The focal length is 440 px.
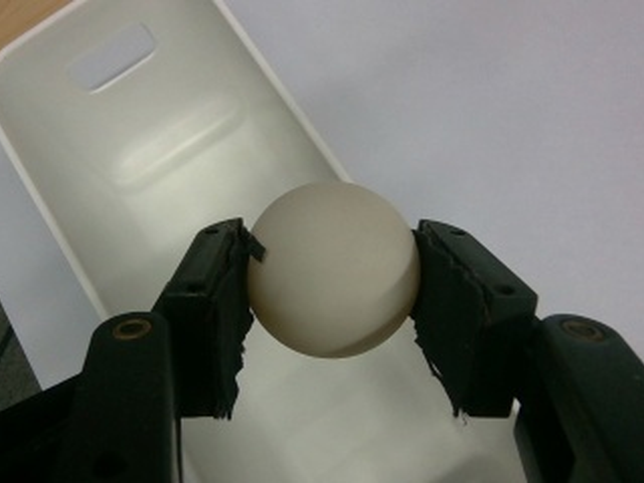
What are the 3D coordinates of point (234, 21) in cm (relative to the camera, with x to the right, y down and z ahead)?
(-3.2, -8.1, 15.8)

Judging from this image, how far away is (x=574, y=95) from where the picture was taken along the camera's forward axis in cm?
24.8

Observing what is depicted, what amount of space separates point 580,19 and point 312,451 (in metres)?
0.278

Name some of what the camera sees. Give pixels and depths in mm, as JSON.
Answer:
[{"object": "white plastic bin", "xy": [155, 151], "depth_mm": 248}, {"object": "cream-white ball", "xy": [333, 270], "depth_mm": 95}]

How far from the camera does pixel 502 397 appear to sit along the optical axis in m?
0.080

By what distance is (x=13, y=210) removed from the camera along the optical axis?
9.93 inches

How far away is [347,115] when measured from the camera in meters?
0.251

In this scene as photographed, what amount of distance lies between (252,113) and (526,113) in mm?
152

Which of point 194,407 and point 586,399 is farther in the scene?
point 194,407

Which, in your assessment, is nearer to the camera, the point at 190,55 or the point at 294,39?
the point at 190,55

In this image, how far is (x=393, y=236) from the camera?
0.101 m

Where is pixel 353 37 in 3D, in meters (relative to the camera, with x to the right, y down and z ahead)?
(0.018, -0.121, 0.260)

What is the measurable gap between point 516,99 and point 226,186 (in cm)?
16.8

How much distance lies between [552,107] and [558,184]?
44 mm

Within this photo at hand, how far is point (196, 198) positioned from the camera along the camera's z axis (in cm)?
24.4

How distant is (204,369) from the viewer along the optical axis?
7.6 centimetres

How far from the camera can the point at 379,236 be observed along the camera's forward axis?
0.327ft

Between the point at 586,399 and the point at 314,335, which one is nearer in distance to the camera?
the point at 586,399
